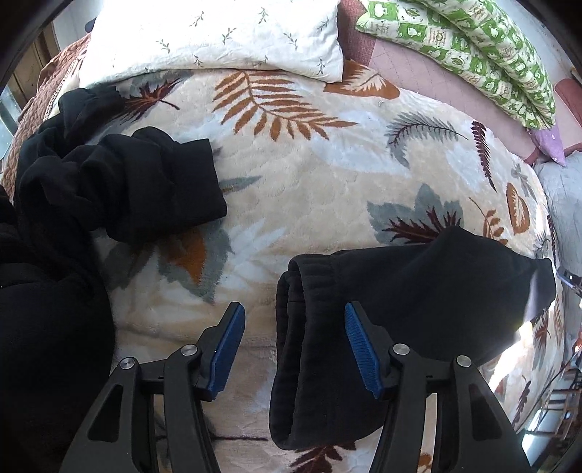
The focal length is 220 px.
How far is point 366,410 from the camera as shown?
103 millimetres

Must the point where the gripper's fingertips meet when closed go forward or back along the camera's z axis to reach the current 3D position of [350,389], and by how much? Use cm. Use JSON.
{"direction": "back", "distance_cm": 2.7}

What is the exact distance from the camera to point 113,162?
4.28 inches

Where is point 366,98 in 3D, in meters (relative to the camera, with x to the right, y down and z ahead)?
(0.106, -0.220, 0.261)

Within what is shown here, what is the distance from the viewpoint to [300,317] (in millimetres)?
126

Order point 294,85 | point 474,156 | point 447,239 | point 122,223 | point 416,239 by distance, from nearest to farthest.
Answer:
point 122,223
point 447,239
point 416,239
point 294,85
point 474,156

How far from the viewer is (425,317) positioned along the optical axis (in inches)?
5.33

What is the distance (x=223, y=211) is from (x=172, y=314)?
0.08 metres

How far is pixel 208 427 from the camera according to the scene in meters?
0.11

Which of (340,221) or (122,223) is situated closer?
(122,223)

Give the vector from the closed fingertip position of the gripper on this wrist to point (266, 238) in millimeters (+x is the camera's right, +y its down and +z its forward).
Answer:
(-20, -43, 37)

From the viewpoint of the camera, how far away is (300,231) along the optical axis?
0.576 feet

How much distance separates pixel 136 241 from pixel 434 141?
1.263ft

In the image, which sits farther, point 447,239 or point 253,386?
point 447,239

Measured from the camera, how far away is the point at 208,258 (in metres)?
0.15

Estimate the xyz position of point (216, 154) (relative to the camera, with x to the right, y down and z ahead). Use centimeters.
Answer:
(-7.1, -8.7, 18.4)

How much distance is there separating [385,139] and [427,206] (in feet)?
0.32

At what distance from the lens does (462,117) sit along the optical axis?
0.32 m

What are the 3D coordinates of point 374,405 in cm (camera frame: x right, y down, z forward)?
(4.8, 9.4, 10.5)

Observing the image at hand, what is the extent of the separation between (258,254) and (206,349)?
9.0 cm

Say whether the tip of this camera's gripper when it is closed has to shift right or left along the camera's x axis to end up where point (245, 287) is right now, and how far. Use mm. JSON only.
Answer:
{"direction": "left", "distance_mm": 33}

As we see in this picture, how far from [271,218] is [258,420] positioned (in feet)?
0.51

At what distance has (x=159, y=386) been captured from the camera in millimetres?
62

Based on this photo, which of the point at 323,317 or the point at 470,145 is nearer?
the point at 323,317

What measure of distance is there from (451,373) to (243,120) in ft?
0.84

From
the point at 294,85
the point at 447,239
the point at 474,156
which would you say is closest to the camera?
the point at 447,239

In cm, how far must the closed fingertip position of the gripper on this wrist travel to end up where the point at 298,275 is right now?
2.0
